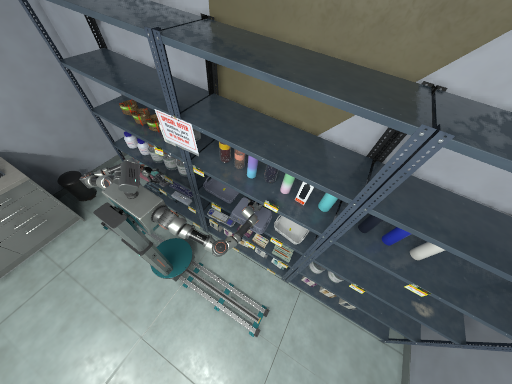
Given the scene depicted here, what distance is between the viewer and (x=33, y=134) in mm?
2115

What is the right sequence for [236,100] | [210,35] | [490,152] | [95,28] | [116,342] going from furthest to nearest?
[116,342] > [95,28] > [236,100] > [210,35] > [490,152]

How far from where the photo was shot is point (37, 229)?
204.8cm

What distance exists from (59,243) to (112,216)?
1947 mm

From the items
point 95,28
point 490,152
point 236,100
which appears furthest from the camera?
point 95,28

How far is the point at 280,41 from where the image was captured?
0.949 m

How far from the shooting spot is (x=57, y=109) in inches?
86.37

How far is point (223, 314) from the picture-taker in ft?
6.658

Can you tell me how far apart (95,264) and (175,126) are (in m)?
2.049

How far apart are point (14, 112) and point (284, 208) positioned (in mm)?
2844

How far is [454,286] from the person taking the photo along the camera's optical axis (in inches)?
44.62

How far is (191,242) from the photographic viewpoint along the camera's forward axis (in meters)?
2.449

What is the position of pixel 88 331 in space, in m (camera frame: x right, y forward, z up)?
(-1.615, 1.842, -1.345)

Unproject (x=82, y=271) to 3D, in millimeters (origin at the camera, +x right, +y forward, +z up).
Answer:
(-1940, 2136, -889)

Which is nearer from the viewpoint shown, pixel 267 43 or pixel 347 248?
pixel 267 43

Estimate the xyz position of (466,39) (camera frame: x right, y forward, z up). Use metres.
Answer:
(0.764, 0.693, 0.553)

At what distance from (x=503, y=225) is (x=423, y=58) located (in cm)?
89.2

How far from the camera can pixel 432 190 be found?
1.023 m

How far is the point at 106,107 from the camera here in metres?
1.812

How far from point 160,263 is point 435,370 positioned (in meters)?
2.544

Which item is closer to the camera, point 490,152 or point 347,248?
point 490,152

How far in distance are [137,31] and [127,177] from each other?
0.703 meters
